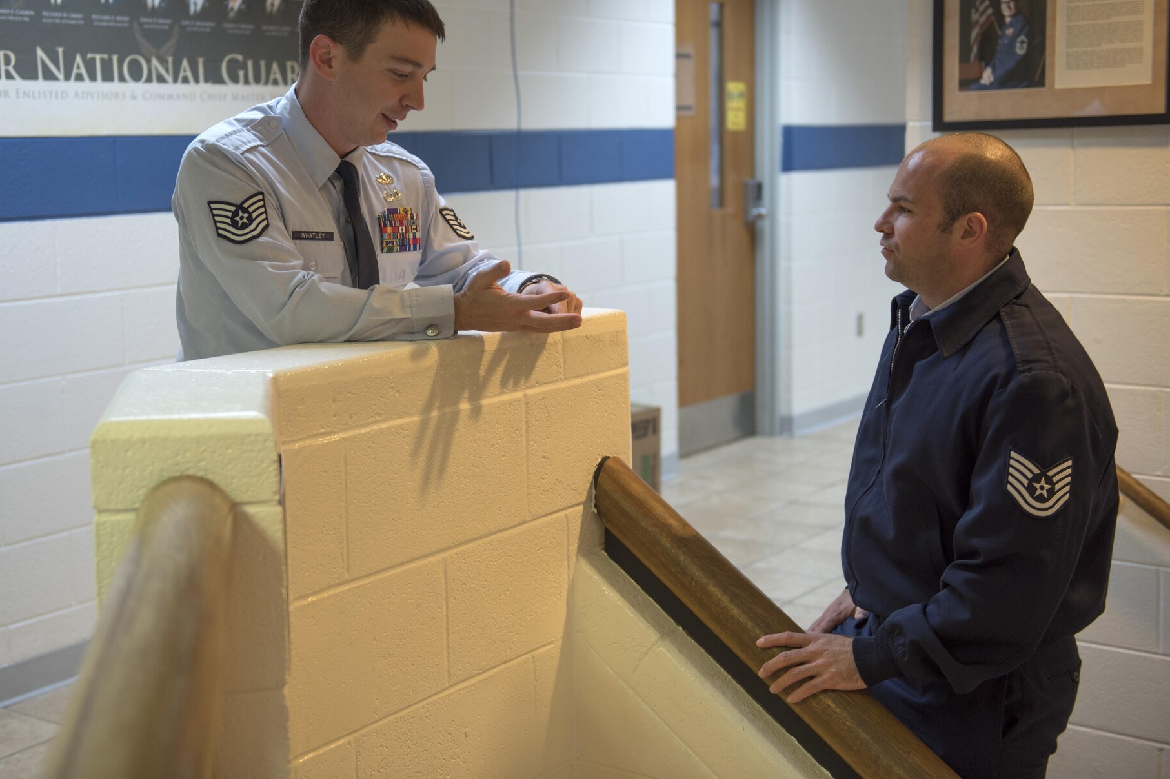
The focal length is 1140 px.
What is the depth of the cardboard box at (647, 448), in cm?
395.7
